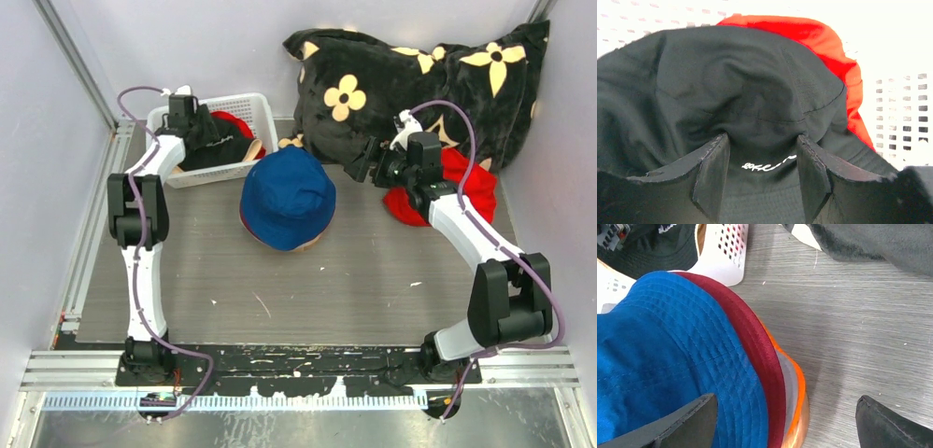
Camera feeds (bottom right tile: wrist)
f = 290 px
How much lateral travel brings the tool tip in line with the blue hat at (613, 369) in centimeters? Left 10 cm.
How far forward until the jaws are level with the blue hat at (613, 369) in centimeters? ~2 cm.
